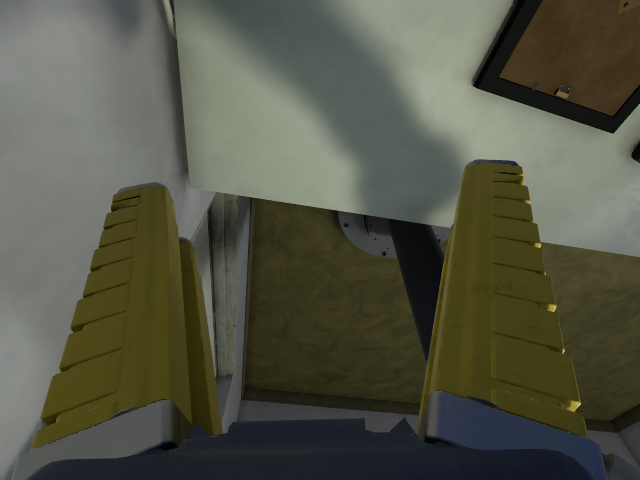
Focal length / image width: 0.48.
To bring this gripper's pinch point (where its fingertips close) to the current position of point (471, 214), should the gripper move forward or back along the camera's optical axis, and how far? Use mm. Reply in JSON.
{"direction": "back", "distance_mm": 46}

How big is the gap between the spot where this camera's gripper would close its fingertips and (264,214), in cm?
127.3

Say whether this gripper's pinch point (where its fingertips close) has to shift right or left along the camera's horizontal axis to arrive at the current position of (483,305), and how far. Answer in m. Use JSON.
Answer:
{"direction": "right", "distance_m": 0.039}

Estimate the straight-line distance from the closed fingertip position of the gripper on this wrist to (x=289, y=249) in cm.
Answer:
138.0

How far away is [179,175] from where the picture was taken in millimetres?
445

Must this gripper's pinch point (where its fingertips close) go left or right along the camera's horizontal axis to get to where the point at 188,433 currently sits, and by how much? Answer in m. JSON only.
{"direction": "left", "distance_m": 0.024}

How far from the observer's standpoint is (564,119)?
39.6cm

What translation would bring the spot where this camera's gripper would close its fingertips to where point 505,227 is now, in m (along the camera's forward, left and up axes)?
(-0.055, -0.055, -0.009)

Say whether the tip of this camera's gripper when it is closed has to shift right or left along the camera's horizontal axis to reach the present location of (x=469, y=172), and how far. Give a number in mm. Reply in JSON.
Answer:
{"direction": "right", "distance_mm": 59}

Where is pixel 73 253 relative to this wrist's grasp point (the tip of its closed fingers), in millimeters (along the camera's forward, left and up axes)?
(99, 189, -23)

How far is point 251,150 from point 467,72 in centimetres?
27.7

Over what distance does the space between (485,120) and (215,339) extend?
1.259 m

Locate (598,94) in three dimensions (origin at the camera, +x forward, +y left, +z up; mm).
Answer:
(364, -319, 167)

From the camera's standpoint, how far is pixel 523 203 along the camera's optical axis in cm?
10.0

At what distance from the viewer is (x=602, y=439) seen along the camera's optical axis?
2.553m

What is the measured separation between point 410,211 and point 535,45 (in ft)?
0.776

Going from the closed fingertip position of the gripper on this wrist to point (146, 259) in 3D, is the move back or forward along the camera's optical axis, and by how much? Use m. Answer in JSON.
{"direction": "back", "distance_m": 0.052}

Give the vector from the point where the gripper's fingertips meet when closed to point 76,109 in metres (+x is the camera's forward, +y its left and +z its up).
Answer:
(0.080, 0.172, 0.081)

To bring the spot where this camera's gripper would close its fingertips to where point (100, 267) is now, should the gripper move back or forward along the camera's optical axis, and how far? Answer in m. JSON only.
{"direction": "back", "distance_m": 0.053}

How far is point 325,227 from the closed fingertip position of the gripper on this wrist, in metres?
1.289
